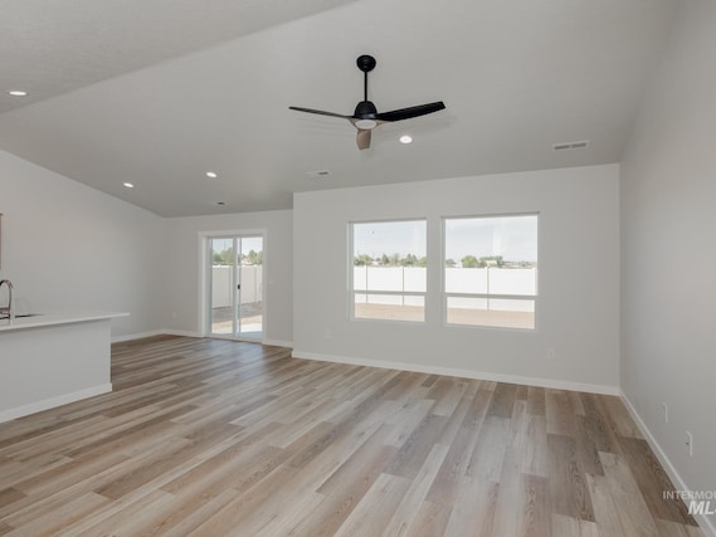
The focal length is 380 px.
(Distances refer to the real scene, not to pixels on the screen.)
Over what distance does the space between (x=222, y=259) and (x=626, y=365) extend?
701 cm

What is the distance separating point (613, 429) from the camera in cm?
349

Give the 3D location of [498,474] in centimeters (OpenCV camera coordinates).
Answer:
(100, 147, 273)

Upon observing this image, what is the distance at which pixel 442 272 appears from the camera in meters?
5.38

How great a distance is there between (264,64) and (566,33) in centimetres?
239

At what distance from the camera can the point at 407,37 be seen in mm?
2876

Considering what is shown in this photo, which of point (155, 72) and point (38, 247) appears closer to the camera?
point (155, 72)

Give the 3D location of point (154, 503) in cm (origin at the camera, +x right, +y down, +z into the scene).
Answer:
(-126, 145, 233)

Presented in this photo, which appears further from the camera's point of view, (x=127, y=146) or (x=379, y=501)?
(x=127, y=146)

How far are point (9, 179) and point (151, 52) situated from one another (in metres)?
4.50

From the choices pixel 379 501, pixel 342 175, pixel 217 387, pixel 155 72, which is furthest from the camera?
pixel 342 175

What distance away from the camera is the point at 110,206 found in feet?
23.9

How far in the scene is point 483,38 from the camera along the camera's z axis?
2.86 m

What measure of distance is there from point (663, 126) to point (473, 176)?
2339mm

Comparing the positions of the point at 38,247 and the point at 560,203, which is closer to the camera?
the point at 560,203

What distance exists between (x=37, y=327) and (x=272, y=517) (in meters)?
3.31

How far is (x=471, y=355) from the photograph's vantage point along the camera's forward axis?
5.12 metres

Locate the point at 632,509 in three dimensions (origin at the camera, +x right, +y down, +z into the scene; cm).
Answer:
(166, 147, 233)

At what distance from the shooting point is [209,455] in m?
2.94

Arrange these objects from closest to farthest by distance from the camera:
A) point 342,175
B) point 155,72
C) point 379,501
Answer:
point 379,501 → point 155,72 → point 342,175

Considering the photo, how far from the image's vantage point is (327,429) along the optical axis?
3462 millimetres

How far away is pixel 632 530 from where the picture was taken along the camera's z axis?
214 cm

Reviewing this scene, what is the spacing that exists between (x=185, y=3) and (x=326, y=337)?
4607 mm
